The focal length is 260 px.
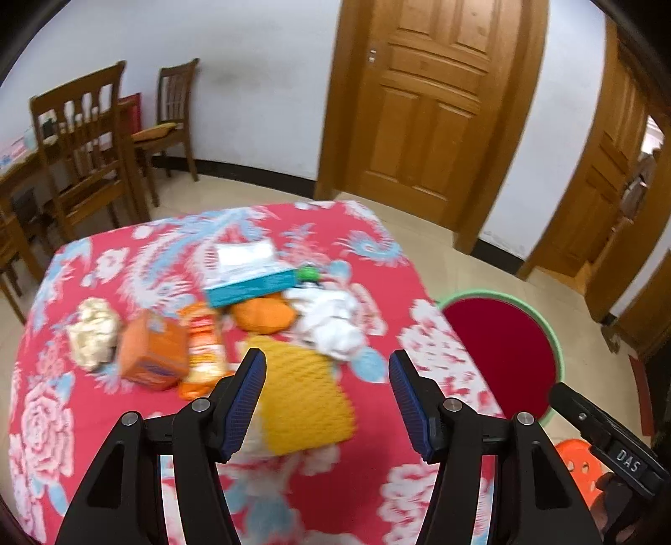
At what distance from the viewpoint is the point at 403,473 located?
0.163m

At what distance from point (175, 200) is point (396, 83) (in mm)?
1530

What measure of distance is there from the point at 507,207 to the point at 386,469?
4.625 ft

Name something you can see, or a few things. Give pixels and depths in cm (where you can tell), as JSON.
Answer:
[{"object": "orange box", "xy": [153, 350], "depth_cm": 15.0}, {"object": "crumpled paper ball", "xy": [93, 333]}, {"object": "white crumpled tissue", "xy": [331, 318], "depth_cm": 22.1}, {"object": "orange snack packet", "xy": [206, 348], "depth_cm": 19.6}, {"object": "teal tissue box", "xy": [248, 273], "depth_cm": 24.8}, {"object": "red flowered tablecloth", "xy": [63, 419]}]

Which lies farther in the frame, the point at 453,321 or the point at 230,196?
the point at 230,196

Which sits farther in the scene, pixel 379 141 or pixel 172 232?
pixel 379 141

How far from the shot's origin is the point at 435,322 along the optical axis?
0.278 meters

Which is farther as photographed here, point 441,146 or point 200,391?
point 441,146

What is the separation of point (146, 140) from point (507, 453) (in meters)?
1.887

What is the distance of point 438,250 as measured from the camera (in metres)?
1.349

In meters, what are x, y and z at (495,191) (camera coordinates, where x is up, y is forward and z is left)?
(0.489, 1.062, -0.847)

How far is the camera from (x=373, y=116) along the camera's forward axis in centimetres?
124.9

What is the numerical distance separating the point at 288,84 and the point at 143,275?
137.2 cm

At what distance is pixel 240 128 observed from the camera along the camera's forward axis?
1.360m

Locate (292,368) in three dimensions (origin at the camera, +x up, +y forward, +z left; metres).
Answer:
(-0.057, 0.174, 0.027)

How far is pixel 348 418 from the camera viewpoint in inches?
6.82

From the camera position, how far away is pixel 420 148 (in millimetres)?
1282

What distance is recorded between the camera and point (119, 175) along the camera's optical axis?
30.34 inches
